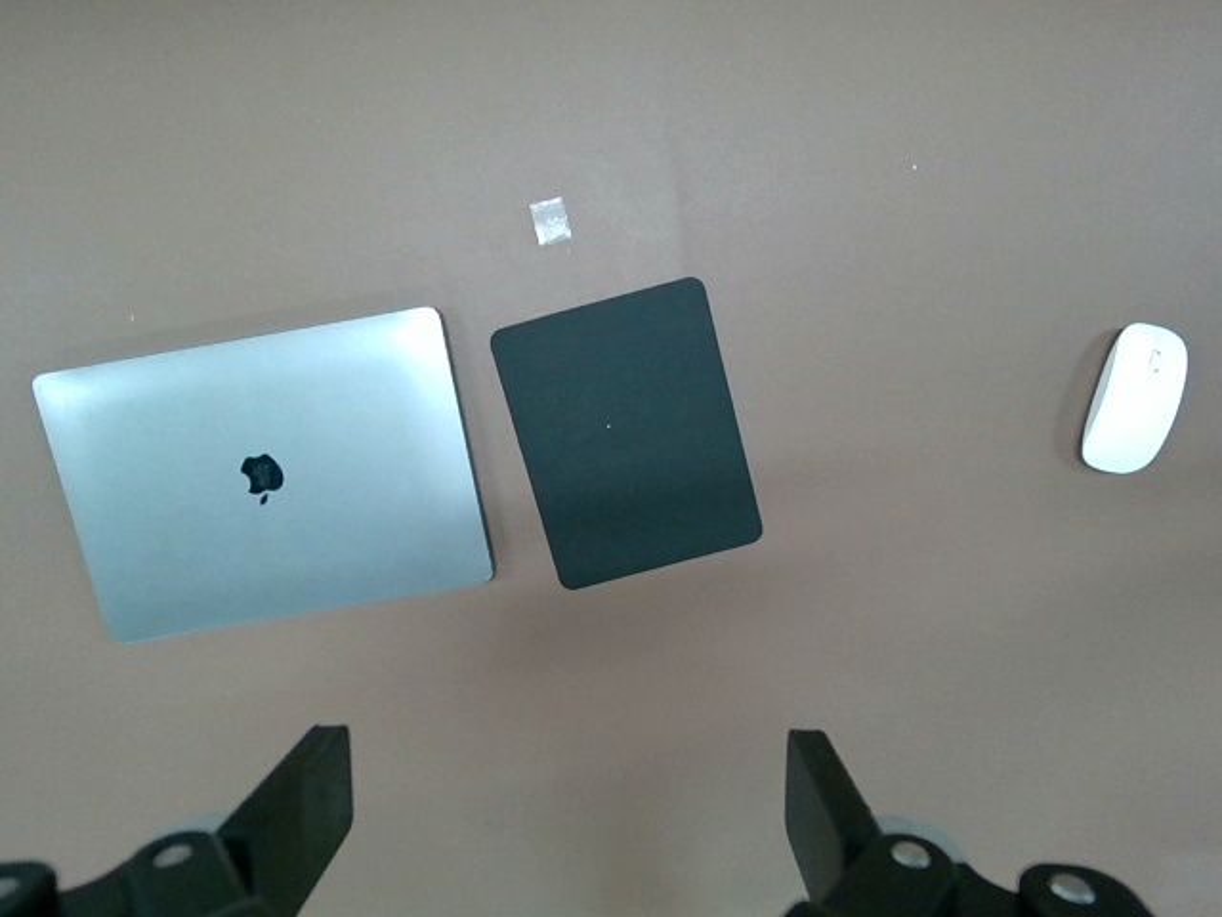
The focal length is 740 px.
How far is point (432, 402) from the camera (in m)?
0.545
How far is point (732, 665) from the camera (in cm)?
59.4
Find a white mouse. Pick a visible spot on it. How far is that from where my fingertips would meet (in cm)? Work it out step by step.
Where the fingertips would meet: at (570, 746), depth ≈ 16.4 cm
White mouse: at (1138, 392), depth ≈ 54.3 cm
Ahead = object depth - fingertip depth = 54.3 - 16.4 = 37.9 cm
Right of the fingertips ≈ 39.7 cm
Down from the fingertips ≈ -11.7 cm
Total distance = sqrt(ahead^2 + right^2 + down^2) = sqrt(37.9^2 + 39.7^2 + (-11.7)^2) = 56.1 cm
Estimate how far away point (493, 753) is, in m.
0.603
